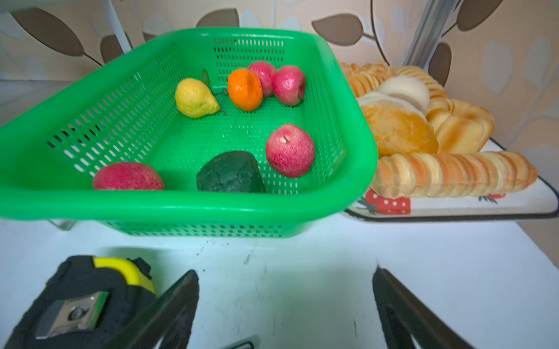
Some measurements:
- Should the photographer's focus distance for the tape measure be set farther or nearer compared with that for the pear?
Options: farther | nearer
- nearer
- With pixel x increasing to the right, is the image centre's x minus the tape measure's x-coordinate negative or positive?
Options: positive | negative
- positive
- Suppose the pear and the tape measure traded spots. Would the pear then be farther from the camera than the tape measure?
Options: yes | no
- no
